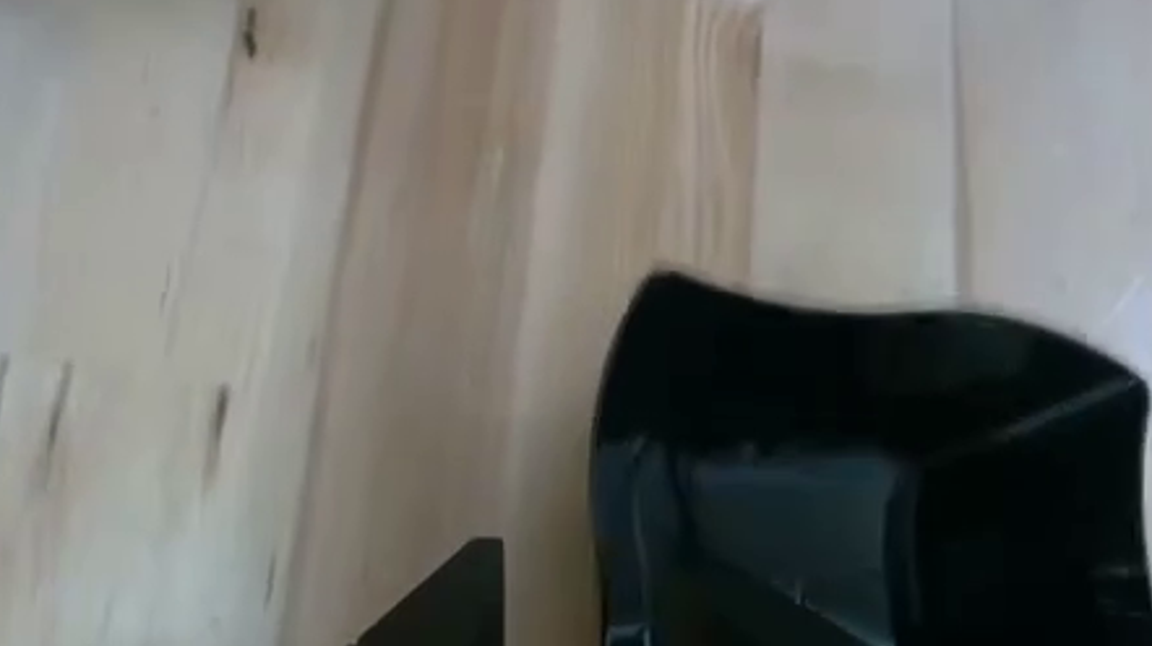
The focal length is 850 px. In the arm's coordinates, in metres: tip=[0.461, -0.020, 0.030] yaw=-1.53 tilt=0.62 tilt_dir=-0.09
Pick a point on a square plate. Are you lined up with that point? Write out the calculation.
Square plate: pixel (874, 584)
Where the gripper would land if lowered straight down: (549, 603)
Gap right in the image ≈ 0.054 m
Gap up in the image ≈ 0.003 m
Image right, in the arm's axes = (cos(yaw), sin(yaw)) = (cos(-1.53), sin(-1.53)) = (0.041, -0.999)
Image up, in the arm's axes = (-sin(yaw), cos(yaw)) = (0.999, 0.041)
Move = gap right × image right + gap up × image up = 0.054 × (0.041, -0.999) + 0.003 × (0.999, 0.041) = (0.005, -0.054) m
Goal = tip + move = (0.461, -0.020) + (0.005, -0.054) = (0.466, -0.074) m
Length of the move = √(0.005² + (-0.054)²) = 0.054 m
Lined up (within 0.02 m)? 0.054 ≥ 0.02, so no
